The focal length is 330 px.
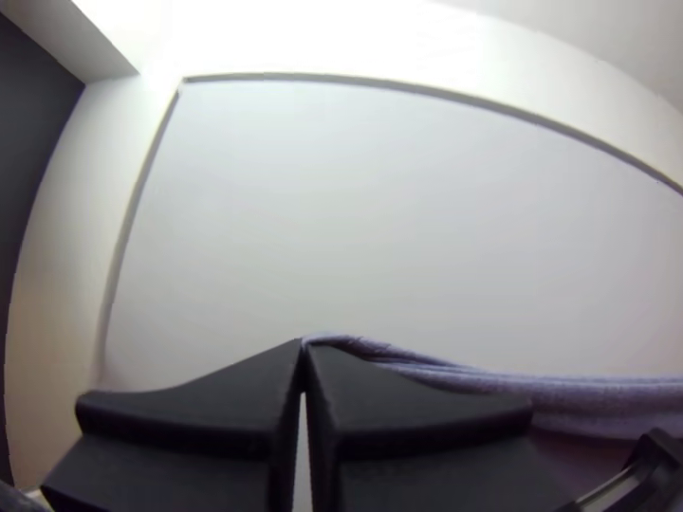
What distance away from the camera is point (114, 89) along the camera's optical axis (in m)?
0.867

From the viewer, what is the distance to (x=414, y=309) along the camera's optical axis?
2.122ft

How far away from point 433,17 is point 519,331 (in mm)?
889

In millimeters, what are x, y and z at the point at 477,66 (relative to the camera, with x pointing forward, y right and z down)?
(720, 381, -503)

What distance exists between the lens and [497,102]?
27.38 inches

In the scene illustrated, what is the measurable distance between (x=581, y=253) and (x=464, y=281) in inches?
12.47

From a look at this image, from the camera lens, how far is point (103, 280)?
715mm

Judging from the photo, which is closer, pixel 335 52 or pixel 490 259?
pixel 490 259

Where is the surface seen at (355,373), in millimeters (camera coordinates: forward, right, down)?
(68, 3, 25)

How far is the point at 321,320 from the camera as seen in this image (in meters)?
0.662

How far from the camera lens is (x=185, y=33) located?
873 millimetres

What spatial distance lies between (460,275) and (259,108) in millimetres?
635

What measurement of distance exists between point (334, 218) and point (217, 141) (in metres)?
0.378

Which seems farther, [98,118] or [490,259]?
[98,118]

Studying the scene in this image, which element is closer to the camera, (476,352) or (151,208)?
(476,352)

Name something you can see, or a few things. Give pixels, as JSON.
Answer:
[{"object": "shirt", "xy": [591, 393]}]

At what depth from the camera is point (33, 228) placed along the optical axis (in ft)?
2.605

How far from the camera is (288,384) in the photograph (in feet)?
0.203
